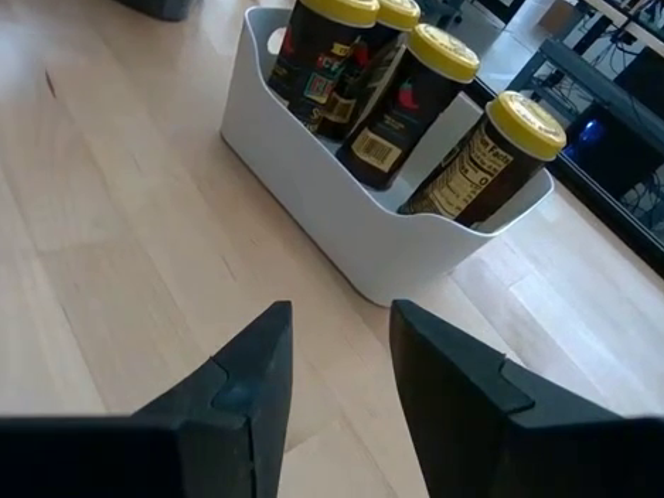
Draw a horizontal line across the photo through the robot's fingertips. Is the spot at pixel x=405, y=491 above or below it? below
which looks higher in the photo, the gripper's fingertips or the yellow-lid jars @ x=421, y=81 the yellow-lid jars @ x=421, y=81
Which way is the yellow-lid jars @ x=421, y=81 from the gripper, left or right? right
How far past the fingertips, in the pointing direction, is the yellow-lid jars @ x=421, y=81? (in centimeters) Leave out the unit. 20.2
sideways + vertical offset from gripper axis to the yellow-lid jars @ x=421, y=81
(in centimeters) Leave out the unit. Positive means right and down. (6.0, -4.9)
